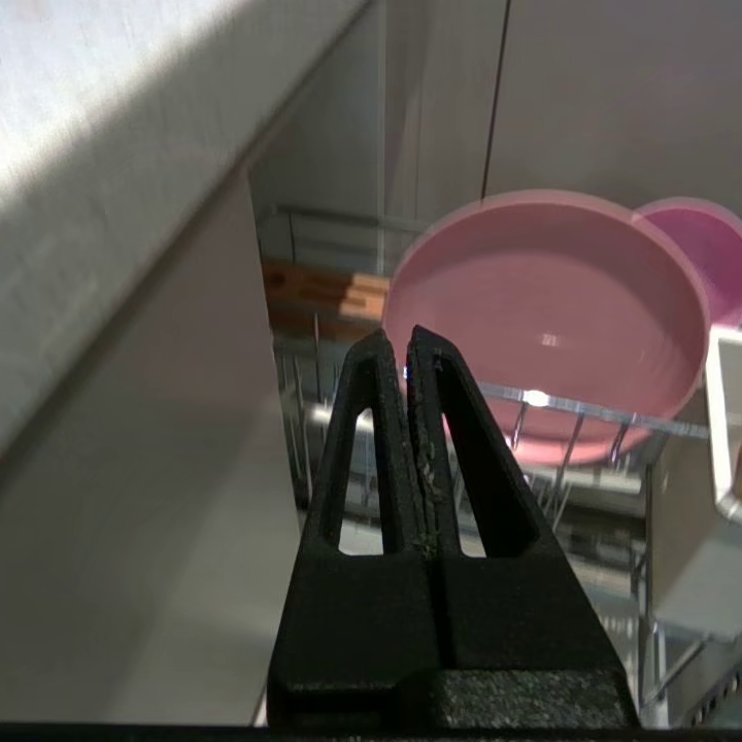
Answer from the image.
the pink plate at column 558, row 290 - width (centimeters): 20
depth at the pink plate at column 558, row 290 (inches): 18
